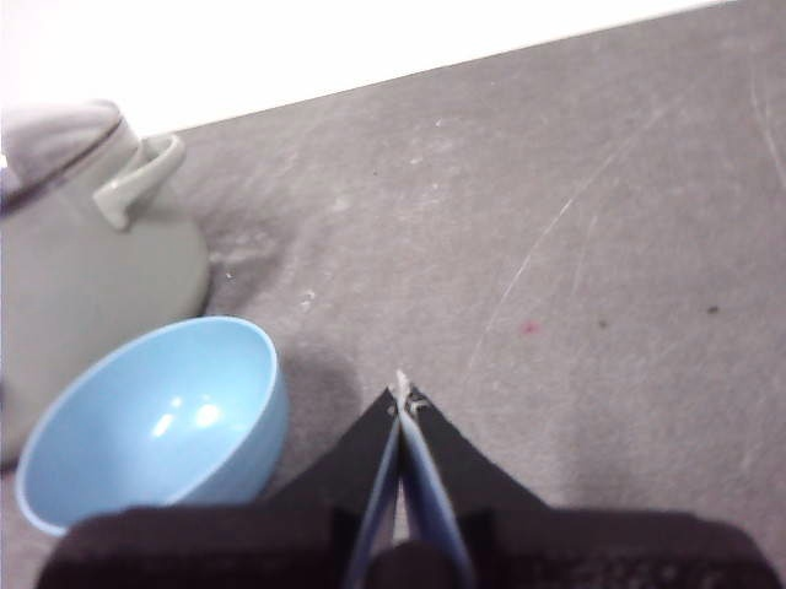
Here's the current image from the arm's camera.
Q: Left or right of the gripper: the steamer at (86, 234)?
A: left
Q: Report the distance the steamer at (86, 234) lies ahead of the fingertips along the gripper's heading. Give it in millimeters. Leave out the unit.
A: 176
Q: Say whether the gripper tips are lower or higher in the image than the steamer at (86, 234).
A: lower
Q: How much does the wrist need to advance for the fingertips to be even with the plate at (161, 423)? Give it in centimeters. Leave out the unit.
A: 13.7
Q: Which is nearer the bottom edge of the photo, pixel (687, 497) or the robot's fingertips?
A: pixel (687, 497)
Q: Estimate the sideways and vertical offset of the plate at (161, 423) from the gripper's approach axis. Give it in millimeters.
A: left by 129; down by 101
